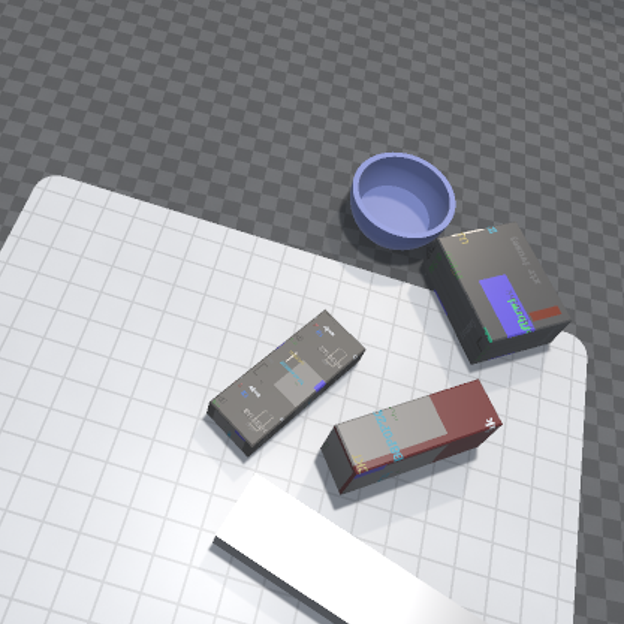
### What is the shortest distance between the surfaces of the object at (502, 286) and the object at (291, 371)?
Approx. 0.059 m

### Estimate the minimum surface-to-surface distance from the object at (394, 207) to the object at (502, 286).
Approx. 0.004 m

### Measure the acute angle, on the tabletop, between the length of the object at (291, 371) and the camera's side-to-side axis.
Approx. 45 deg

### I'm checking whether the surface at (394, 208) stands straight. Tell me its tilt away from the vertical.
Approx. 90 deg

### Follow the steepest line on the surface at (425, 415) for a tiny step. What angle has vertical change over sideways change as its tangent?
Approx. 0 deg

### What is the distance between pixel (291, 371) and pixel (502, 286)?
Approx. 0.125 m

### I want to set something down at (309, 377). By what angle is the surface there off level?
Approx. 0 deg

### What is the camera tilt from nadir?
Approx. 32 deg

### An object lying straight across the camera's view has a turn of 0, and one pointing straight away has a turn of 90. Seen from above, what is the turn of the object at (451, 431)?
Approx. 23 deg

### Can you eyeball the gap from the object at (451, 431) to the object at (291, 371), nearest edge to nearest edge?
Approx. 0.020 m

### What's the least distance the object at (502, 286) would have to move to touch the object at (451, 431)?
Approx. 0.026 m

